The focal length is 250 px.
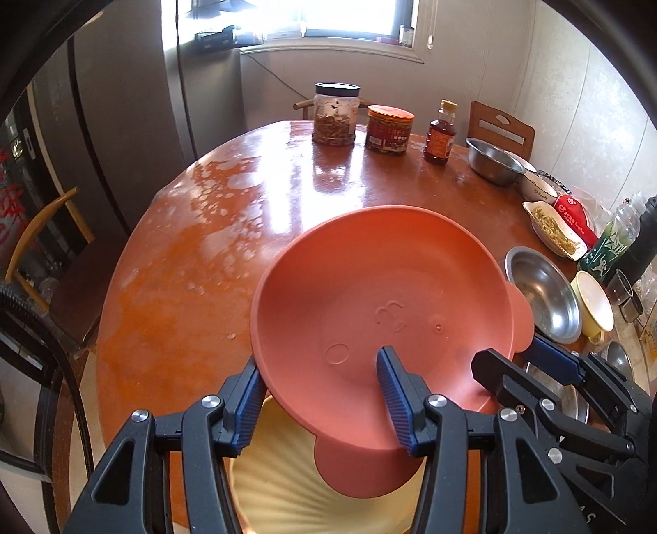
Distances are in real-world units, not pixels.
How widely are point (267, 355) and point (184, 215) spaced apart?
315mm

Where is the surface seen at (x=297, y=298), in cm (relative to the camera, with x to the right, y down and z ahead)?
(-1.6, 0.6, 13.6)

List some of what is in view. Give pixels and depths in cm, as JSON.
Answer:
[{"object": "cream scalloped plate", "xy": [288, 481], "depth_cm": 14.0}, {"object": "pink bear-eared bowl", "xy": [382, 308], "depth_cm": 14.8}]

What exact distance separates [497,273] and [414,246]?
0.194 feet

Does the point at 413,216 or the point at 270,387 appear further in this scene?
the point at 413,216

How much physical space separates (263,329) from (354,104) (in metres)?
0.509

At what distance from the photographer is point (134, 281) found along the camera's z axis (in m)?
0.245

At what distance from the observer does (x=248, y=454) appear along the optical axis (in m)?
0.139

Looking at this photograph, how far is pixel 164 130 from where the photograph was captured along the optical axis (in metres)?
0.571

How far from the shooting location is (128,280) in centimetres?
24.6

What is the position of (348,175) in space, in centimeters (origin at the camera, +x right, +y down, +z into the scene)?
(3.9, -19.3, 40.4)

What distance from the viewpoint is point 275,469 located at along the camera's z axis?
143 millimetres

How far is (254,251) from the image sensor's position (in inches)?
11.14

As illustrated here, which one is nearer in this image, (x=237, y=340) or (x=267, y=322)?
(x=267, y=322)

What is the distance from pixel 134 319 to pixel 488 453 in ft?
1.014

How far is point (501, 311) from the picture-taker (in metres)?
0.127

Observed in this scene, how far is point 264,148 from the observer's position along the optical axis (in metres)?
0.469

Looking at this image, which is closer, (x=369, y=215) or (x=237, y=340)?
(x=369, y=215)
